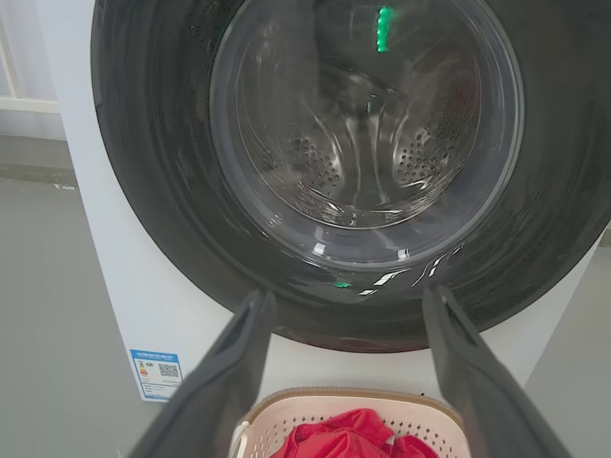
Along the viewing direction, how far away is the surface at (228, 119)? 0.41 meters
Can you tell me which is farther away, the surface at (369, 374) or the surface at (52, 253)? the surface at (52, 253)
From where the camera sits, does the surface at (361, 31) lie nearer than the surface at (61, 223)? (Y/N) Y
